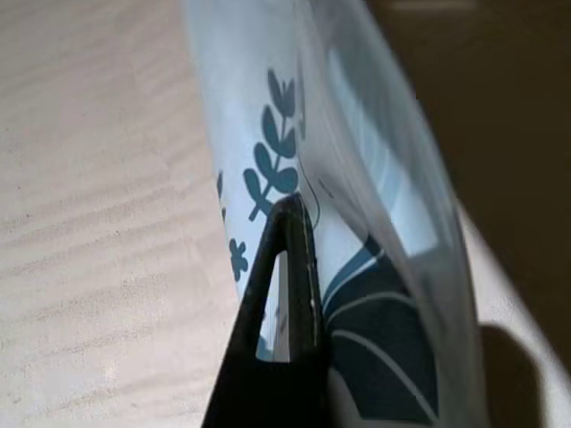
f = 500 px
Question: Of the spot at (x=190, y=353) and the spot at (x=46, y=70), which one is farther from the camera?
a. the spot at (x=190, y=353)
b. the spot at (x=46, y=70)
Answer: b.

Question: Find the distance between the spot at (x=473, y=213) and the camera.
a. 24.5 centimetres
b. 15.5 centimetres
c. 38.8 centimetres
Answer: b.

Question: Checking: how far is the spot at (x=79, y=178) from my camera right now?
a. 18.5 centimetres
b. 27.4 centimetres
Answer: a.

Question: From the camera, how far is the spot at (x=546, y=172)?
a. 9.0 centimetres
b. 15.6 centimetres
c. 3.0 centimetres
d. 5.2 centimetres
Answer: b.

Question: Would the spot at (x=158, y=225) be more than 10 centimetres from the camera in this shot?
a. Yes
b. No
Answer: a.

